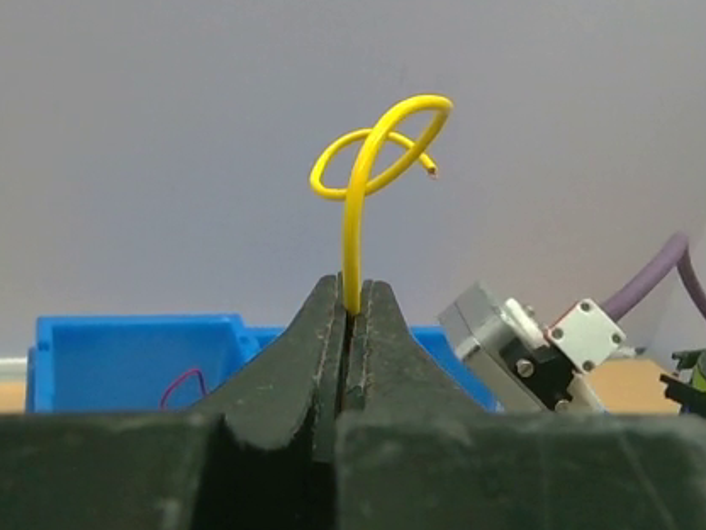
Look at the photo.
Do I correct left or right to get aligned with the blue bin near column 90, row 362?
left
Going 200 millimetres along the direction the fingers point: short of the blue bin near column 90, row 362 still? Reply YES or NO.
NO
